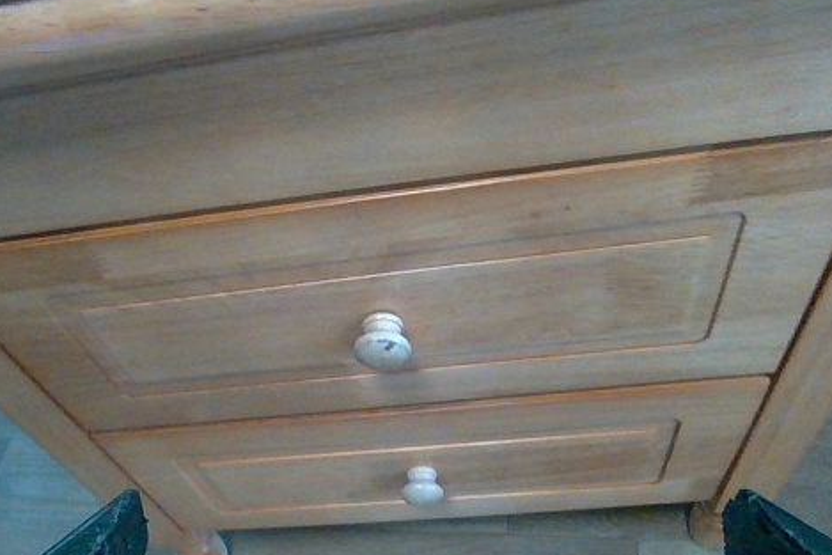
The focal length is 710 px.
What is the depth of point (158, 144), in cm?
23.7
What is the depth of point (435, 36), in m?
0.205
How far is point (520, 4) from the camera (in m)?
0.192
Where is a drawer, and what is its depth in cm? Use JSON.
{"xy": [628, 445], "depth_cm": 40.2}
